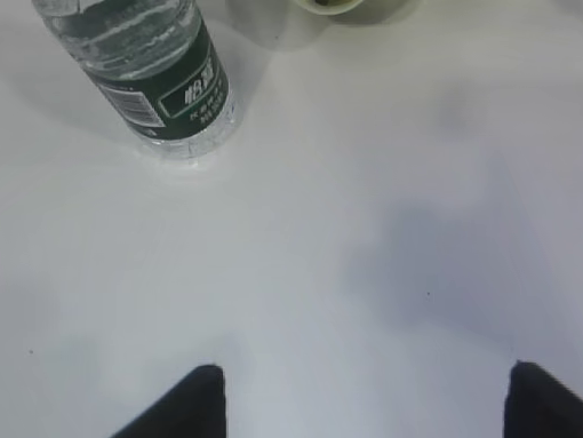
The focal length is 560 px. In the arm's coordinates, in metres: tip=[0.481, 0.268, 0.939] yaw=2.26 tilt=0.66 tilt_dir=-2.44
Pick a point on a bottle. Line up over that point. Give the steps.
Bottle: pixel (145, 52)
Going straight down, the gripper lands at: (363, 417)
Gap right in the image ≈ -0.089 m
Gap up in the image ≈ 0.142 m
Image right, in the arm's axes = (cos(yaw), sin(yaw)) = (cos(2.26), sin(2.26)) = (-0.636, 0.772)
Image up, in the arm's axes = (-sin(yaw), cos(yaw)) = (-0.772, -0.636)
Move = gap right · image right + gap up · image up = -0.089 · (-0.636, 0.772) + 0.142 · (-0.772, -0.636) = (-0.053, -0.159) m
New position = tip + move = (0.481, 0.268) + (-0.053, -0.159) = (0.428, 0.109) m
Length of the move = √((-0.053)² + (-0.159)²) = 0.168 m
Already lined up (within 0.02 m)? 0.168 ≥ 0.02, so no
